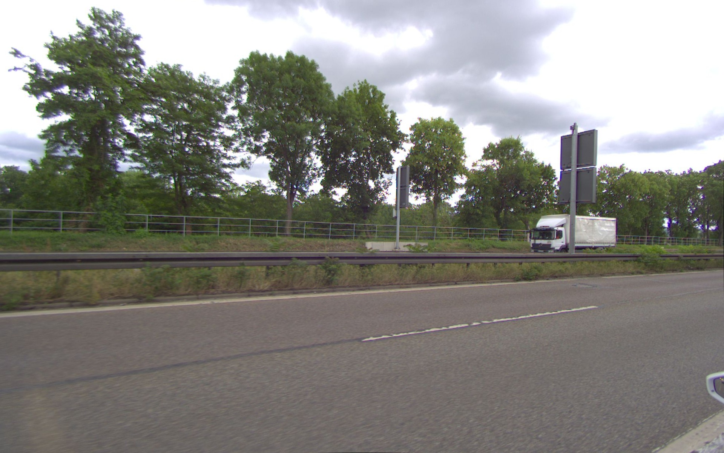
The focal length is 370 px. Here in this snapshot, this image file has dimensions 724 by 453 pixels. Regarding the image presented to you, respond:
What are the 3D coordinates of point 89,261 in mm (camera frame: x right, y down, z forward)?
(-5215, 583, 7035)

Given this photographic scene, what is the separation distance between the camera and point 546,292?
31.4 ft

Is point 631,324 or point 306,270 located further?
point 306,270

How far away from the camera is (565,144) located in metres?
17.1

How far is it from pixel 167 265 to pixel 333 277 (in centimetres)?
366

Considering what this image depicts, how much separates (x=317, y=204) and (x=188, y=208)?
1093cm

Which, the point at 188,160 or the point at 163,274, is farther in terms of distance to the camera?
the point at 188,160

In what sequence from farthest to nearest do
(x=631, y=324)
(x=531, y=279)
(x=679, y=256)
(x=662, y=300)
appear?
1. (x=679, y=256)
2. (x=531, y=279)
3. (x=662, y=300)
4. (x=631, y=324)

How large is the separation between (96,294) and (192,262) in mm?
1734

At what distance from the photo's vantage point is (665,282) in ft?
40.0

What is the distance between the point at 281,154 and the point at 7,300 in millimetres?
26204

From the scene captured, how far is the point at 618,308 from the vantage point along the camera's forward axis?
7.66m

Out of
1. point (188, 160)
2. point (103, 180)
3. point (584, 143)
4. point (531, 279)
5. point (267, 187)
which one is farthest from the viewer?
point (267, 187)

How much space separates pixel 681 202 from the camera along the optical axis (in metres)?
71.3

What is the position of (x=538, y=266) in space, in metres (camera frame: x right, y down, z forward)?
(6.23, 1.29, 13.29)

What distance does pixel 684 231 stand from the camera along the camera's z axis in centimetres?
7145

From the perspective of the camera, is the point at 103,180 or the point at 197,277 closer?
the point at 197,277

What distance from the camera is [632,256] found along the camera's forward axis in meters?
17.9

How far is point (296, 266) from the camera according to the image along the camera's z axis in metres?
9.14

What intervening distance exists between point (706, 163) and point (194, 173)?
270 feet

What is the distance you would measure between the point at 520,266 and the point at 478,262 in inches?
66.2

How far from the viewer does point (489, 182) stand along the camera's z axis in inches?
1603

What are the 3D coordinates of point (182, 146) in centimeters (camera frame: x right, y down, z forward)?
(-1237, -542, 2522)
